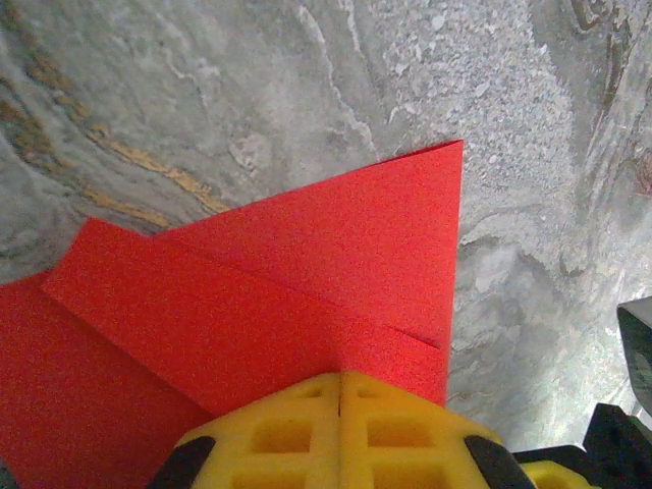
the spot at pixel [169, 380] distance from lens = 6 centimeters.
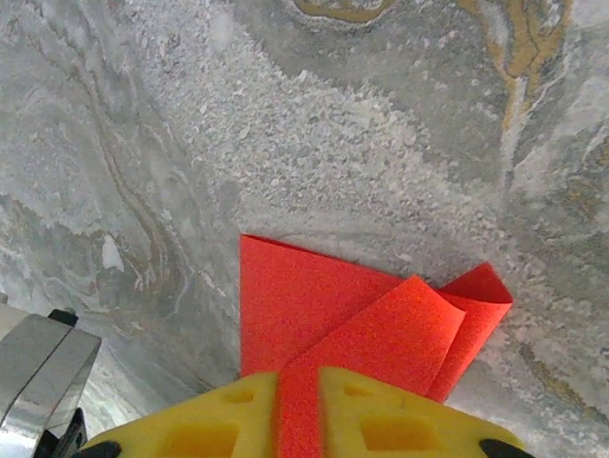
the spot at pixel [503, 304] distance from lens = 10 centimeters.
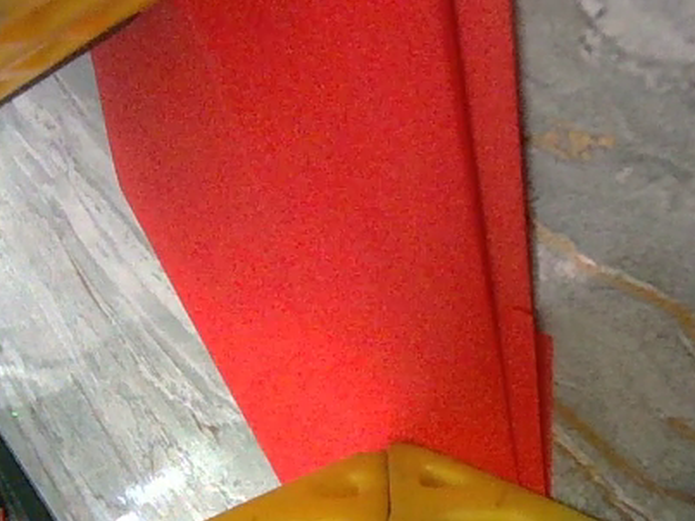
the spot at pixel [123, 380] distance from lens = 19 centimeters.
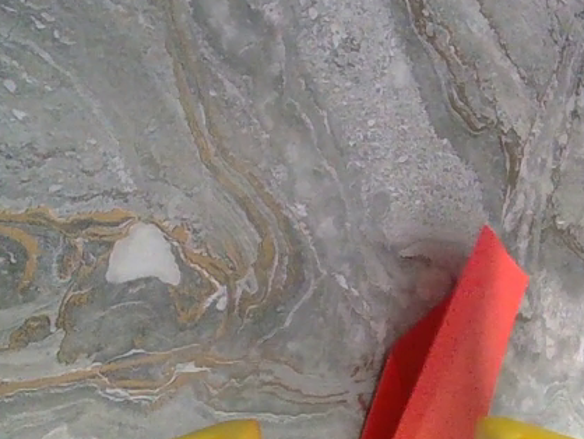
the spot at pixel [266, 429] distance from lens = 19 centimeters.
